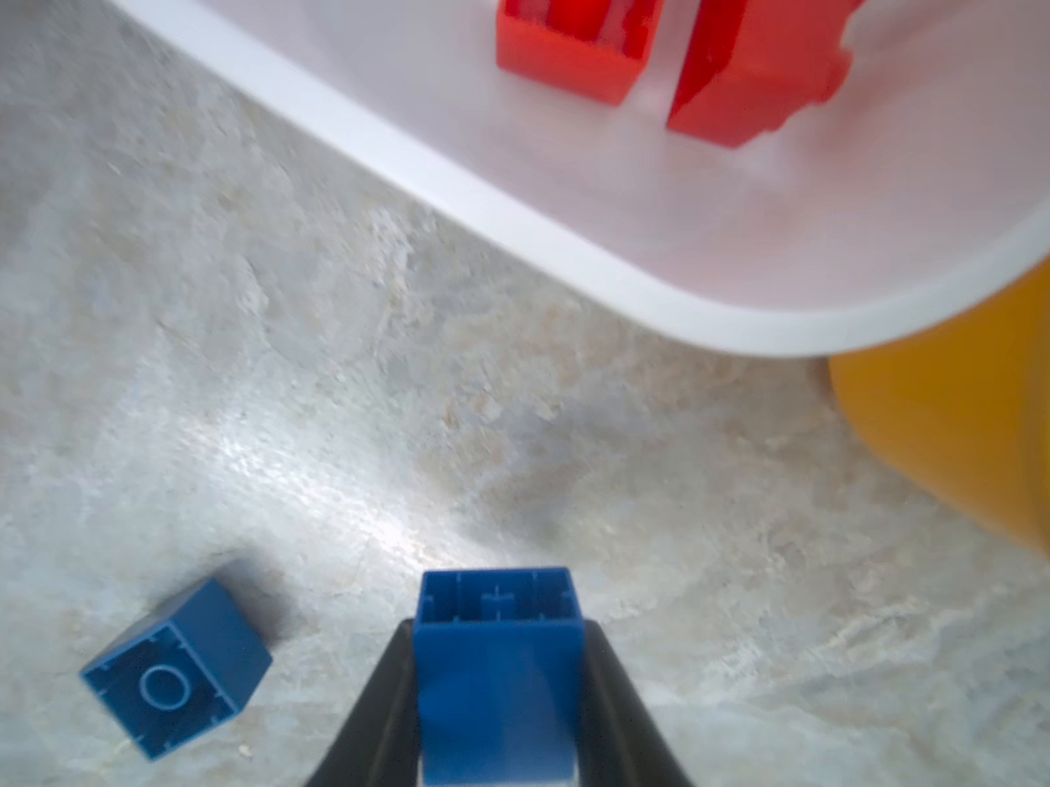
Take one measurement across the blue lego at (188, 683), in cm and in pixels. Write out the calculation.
Physical size ≈ 3.4 cm
Edges: (144, 619), (217, 724)
Size in pixels = √((217 − 144)² + (724 − 619)²) = 128 px
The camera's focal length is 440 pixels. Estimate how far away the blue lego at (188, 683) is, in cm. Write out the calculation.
Depth = focal length × physical size / size in pixels = 440 × 3.4 / 128 = 11.7 cm
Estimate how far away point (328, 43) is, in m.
0.107
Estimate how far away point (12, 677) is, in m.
0.146
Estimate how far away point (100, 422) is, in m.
0.130
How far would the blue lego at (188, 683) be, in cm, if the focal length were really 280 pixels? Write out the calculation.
Depth = focal length × physical size / size in pixels = 280 × 3.4 / 128 = 7.4 cm
